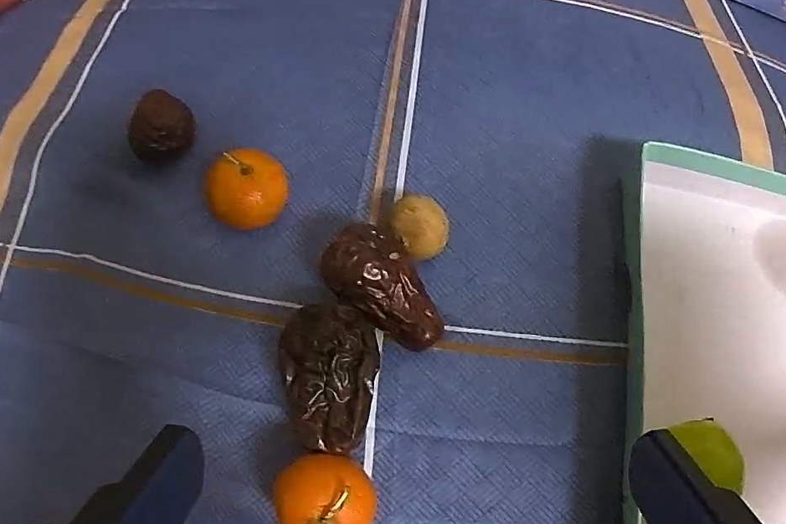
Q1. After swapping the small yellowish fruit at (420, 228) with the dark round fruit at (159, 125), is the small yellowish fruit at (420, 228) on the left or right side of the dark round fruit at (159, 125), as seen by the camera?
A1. Left

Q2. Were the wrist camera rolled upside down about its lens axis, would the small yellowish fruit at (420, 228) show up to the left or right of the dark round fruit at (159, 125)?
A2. Left

